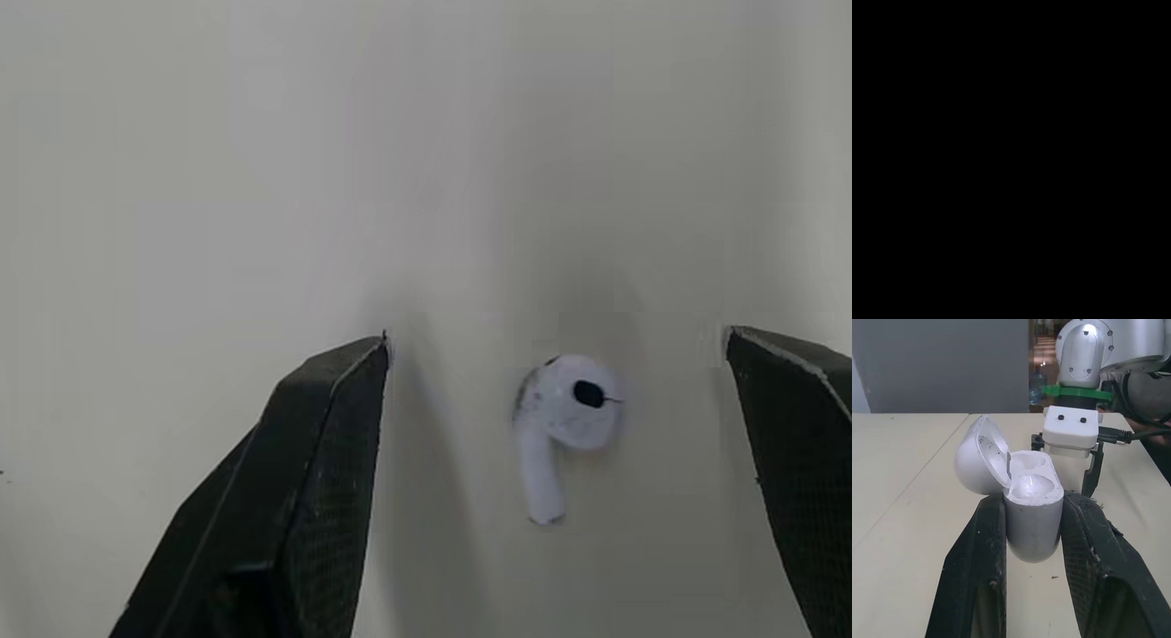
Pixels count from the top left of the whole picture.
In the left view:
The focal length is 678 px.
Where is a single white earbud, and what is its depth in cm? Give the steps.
Pixel: (559, 410)
Edge pixels: (522, 480), (598, 362)
Size in pixels = sqrt((598 - 522)**2 + (480 - 362)**2) = 140 px
Physical size ~ 2.2 cm
Distance from the camera = focal length * physical size / size in pixels = 678 * 2.2 / 140 = 10.7 cm
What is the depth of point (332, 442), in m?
0.074
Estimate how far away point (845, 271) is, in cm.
11.0
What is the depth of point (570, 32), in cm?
10.4
